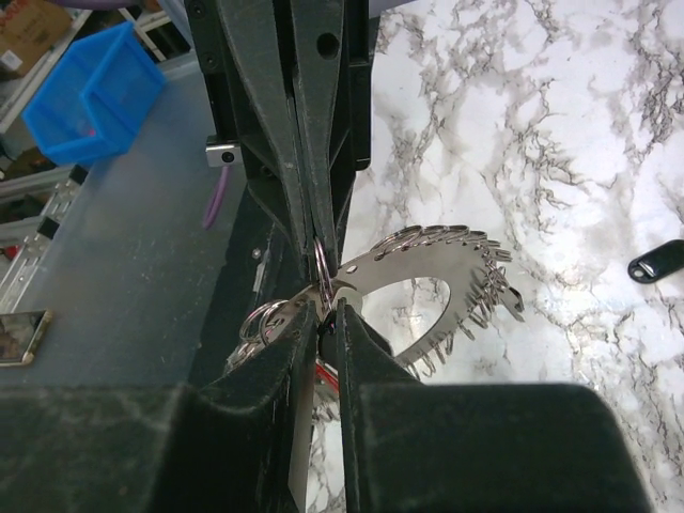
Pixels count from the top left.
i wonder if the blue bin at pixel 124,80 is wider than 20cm yes
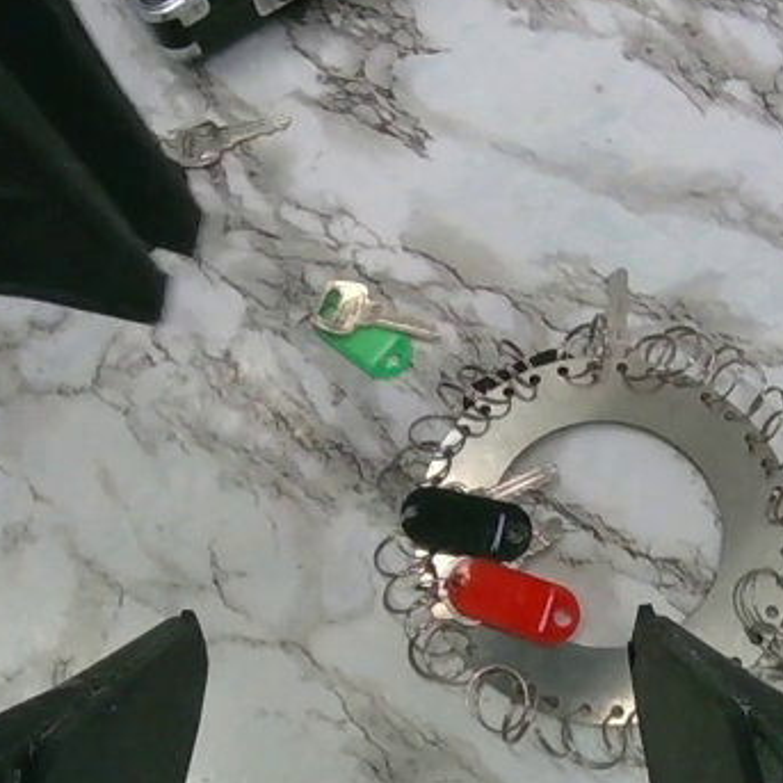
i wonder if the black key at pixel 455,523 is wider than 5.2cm no
